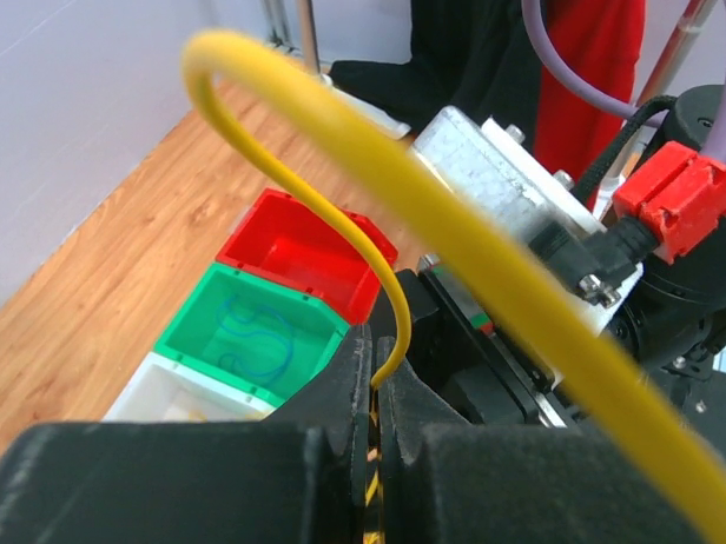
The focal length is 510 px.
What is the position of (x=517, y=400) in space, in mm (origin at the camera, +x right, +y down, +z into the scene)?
(44, 37, 143)

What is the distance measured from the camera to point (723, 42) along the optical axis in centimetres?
64.8

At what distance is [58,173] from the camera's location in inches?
26.71

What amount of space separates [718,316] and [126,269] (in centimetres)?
66.8

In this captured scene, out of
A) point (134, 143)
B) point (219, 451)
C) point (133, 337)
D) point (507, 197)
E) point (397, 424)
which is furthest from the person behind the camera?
point (134, 143)

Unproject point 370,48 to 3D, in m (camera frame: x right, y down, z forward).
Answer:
(0.014, -0.400, 0.914)

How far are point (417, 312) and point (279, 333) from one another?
474 mm

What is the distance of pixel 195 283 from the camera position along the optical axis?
669mm

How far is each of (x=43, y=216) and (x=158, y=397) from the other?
0.32 m

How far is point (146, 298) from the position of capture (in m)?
0.66

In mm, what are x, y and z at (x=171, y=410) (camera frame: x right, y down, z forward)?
(-216, 156, 575)

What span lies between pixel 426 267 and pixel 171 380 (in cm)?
46.0

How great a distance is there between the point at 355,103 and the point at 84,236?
444 mm

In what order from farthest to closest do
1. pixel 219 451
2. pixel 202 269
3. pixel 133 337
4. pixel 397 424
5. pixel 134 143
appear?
pixel 134 143, pixel 202 269, pixel 133 337, pixel 397 424, pixel 219 451

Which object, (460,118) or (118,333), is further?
(118,333)

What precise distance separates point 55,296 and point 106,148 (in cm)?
21.9

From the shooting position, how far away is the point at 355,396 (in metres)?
0.09

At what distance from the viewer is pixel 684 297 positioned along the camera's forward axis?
0.18 m

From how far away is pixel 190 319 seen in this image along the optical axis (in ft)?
1.86

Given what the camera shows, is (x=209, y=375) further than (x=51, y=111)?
No

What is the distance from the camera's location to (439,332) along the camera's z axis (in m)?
0.17

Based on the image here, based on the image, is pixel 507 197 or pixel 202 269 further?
pixel 202 269

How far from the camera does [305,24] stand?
0.73 m
